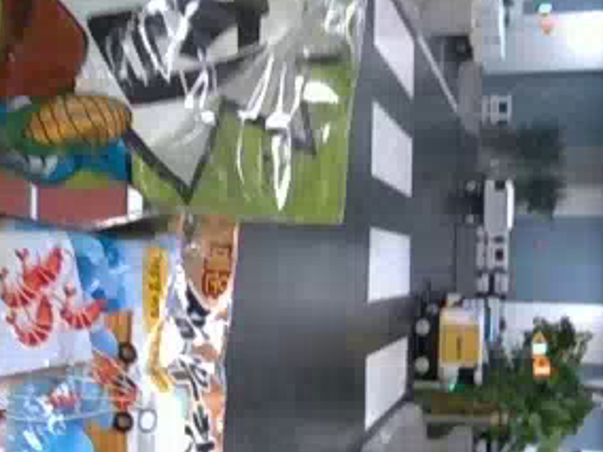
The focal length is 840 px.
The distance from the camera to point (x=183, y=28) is 23.2 cm.
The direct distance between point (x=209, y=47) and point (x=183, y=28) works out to 0.9 cm.
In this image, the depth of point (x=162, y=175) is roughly 24.5 cm.
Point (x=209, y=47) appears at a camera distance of 23.6 cm.
